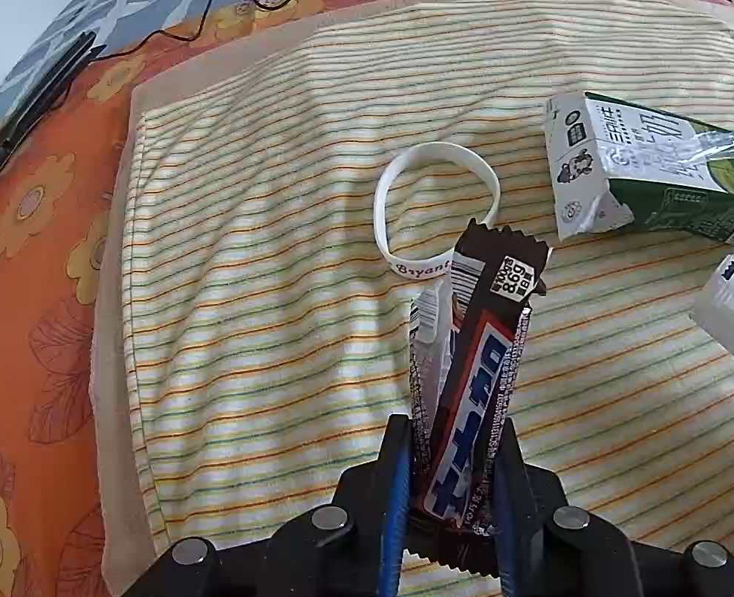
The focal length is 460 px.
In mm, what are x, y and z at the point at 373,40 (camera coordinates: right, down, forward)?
(-2, -177, 280)

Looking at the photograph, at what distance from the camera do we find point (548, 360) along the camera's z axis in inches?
6.70

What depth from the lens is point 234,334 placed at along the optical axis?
0.644 ft

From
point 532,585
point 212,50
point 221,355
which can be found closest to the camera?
point 532,585

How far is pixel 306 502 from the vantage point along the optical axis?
0.516 feet

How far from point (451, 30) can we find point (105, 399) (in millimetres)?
310

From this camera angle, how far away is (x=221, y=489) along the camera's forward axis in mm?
164

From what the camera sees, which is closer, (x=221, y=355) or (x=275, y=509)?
(x=275, y=509)

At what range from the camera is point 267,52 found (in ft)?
0.974

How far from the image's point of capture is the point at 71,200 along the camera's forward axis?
29.1 cm

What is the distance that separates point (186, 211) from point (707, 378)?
271mm

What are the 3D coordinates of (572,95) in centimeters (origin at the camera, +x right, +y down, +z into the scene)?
(10.3, -10.8, 20.4)

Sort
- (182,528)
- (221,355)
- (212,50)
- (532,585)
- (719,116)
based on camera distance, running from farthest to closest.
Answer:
(212,50), (719,116), (221,355), (182,528), (532,585)

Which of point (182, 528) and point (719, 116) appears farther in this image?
point (719, 116)

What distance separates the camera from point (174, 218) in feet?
0.779

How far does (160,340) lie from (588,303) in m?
0.195

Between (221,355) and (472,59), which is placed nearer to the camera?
(221,355)

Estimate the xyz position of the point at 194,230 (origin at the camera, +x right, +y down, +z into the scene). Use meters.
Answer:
(-0.093, -0.036, 0.230)

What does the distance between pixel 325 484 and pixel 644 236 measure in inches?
7.13

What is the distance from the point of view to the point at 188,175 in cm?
25.2

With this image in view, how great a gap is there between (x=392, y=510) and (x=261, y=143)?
0.221 m

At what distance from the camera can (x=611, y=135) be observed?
181 millimetres

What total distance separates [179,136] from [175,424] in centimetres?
18.7
